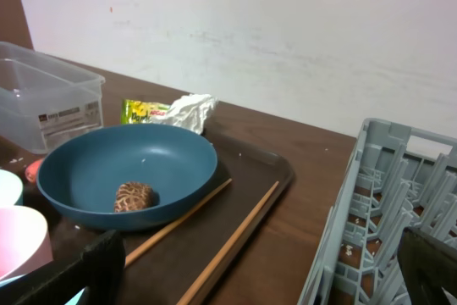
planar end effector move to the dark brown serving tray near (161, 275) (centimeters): 9.4 to the left / 14.5 down
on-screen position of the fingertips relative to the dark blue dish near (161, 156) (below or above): below
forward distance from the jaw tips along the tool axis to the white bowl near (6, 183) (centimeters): 17.1
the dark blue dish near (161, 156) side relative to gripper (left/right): left
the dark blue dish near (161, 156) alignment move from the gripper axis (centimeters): 15.2 to the left / 11.1 down
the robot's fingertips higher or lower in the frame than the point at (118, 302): higher
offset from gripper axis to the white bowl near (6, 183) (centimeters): 26.5 to the left / 7.8 down
